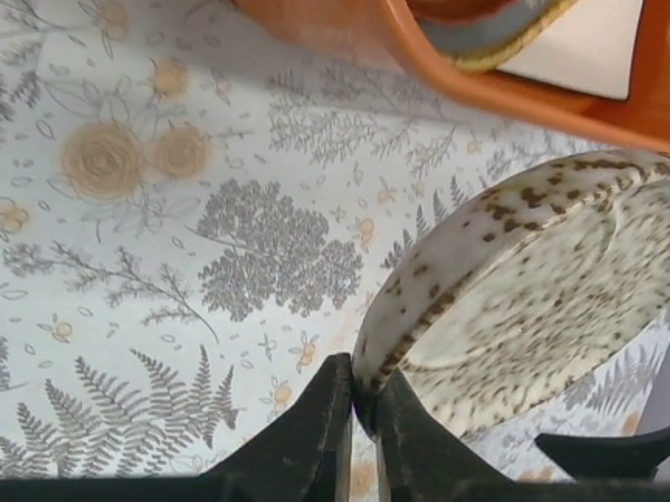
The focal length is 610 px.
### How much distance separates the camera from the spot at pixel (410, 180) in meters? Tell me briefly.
The spot at pixel (410, 180) sits 0.440 m from the camera.

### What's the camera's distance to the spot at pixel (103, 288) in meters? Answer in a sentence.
The scene depth at the spot at pixel (103, 288) is 0.338 m.

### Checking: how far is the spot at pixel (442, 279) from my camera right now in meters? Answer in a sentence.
The camera is separated from the spot at pixel (442, 279) by 0.116 m.

